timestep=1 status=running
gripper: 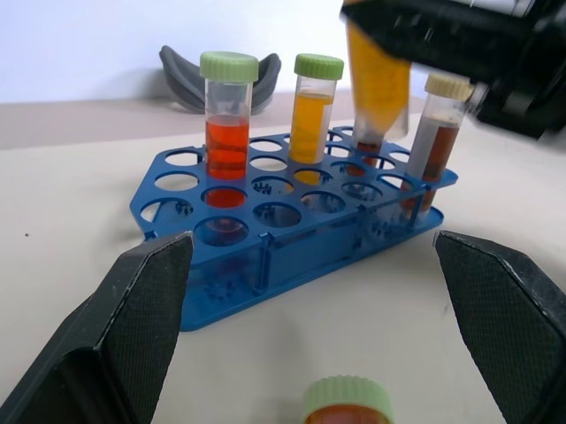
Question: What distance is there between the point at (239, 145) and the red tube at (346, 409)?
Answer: Around 0.159 metres.

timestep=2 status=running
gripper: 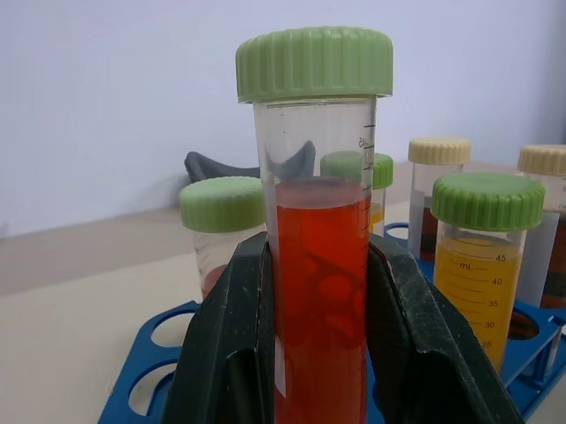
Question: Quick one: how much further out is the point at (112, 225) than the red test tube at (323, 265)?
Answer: The point at (112, 225) sits 0.382 metres further back.

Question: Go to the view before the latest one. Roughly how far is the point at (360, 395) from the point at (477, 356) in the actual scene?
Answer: Roughly 0.059 metres.

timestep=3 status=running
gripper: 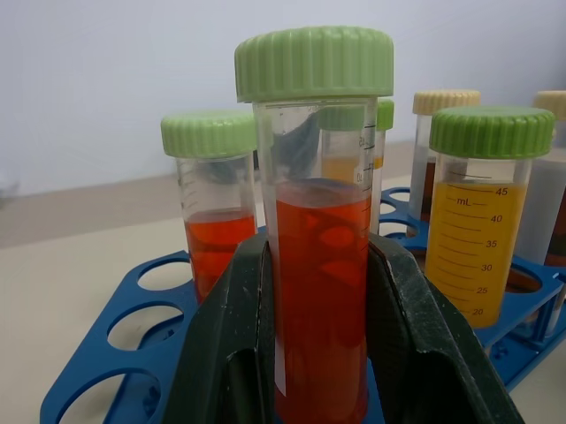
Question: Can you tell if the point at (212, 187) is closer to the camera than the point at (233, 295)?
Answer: no

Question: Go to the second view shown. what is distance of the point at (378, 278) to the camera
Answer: Its depth is about 0.075 metres.

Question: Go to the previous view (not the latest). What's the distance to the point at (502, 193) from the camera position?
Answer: Maybe 0.116 metres.

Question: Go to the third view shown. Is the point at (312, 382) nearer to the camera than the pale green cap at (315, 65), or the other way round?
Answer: The pale green cap at (315, 65) is closer.

